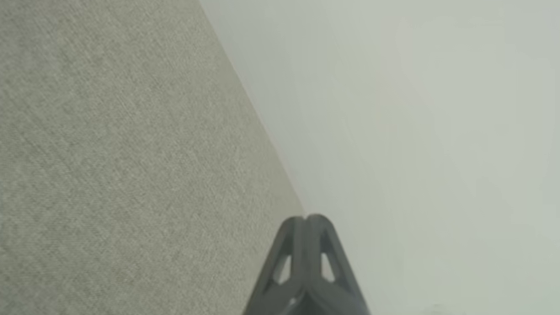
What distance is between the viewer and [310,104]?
2.202ft

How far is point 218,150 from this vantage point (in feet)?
1.000

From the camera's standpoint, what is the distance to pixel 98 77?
22.1cm

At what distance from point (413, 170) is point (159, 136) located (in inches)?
21.21

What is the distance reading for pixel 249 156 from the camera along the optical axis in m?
0.349

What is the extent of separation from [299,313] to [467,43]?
1.956 ft

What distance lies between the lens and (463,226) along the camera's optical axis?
73.5 centimetres

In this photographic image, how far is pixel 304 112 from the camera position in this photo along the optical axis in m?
0.679

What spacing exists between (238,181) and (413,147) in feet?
1.440

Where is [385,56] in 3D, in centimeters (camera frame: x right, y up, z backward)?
(15.7, 14.9, -61.0)

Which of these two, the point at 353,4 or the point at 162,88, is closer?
the point at 162,88

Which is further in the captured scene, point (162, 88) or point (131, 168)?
point (162, 88)

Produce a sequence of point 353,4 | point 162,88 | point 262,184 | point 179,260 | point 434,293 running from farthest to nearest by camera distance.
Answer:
point 434,293 → point 353,4 → point 262,184 → point 162,88 → point 179,260

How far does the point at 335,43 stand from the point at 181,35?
13.90 inches

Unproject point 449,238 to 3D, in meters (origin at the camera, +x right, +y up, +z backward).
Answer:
(0.328, -0.155, -0.756)

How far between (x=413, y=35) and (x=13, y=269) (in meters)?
0.561

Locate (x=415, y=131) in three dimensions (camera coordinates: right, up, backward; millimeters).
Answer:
(222, 43, -658)

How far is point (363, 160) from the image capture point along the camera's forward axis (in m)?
0.705

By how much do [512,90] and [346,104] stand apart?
0.824ft

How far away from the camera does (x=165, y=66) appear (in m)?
0.277

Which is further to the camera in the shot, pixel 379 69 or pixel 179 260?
pixel 379 69

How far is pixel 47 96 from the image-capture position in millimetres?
191

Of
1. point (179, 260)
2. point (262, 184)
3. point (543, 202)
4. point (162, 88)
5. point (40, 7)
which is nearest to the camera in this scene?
point (40, 7)
